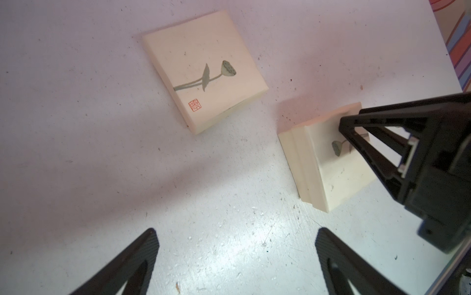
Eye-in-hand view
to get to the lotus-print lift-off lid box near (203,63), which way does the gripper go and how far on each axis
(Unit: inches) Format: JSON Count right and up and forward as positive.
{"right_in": -1.2, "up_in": 3.3, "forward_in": 4.2}
